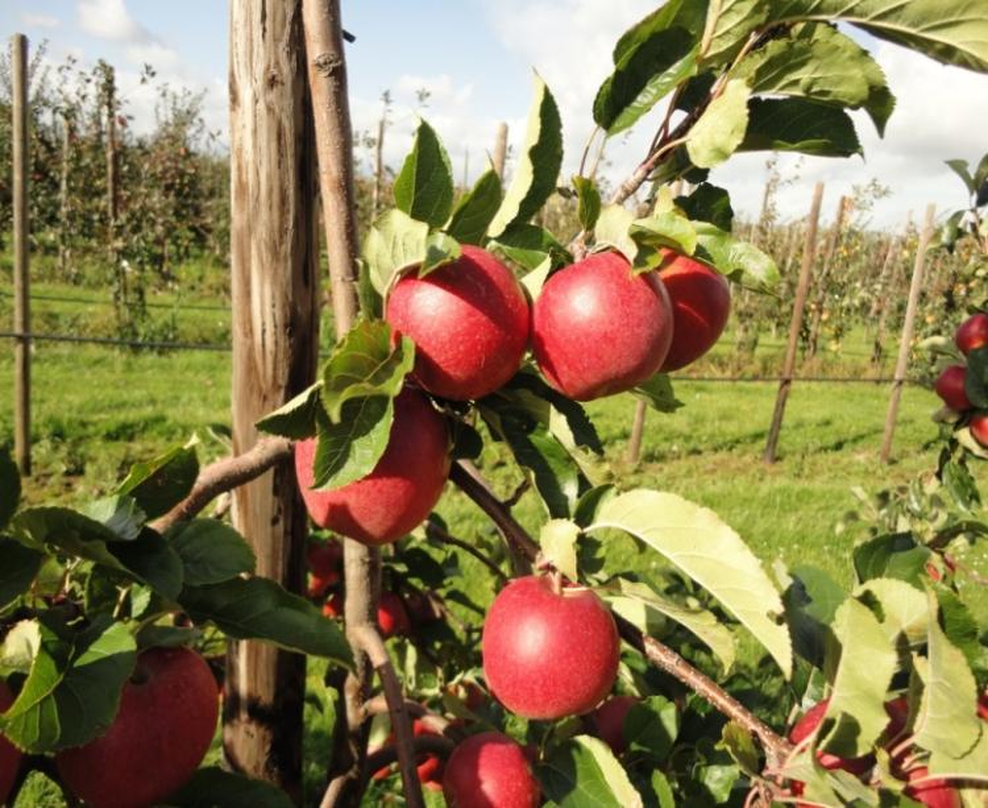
How far into the scene is point (551,638), counting from the camera?
1: 61.9 cm 2: 93.8 cm
1: 61.9 cm
how much further back is point (274,670) compared to the apple leaf at (704,560)
1: 8.1 cm 2: 15.2 cm 3: 28.7 cm
3: 28.7 cm
Would you say the apple with stem at (386,480) lies more than 100 cm from where the camera is?
1: Yes 2: No
2: No
Q: distance between the apple with stem at (386,480) and the red apple in shade at (463,324)?
1: 15.1 cm 2: 9.2 cm
2: 9.2 cm
Estimate the true distance between point (274,670) and the apple leaf at (704,560).
1: 9.7 cm 2: 19.7 cm 3: 40.0 cm
3: 40.0 cm
What distance separates the red apple in shade at (463,324) from the camera?
1: 29.6 cm 2: 108.8 cm 3: 15.5 cm 4: 56.8 cm
4: 56.8 cm
Give the depth of point (690,17) relative to the camera.
1: 61.5 cm 2: 37.4 cm
1: 61.5 cm
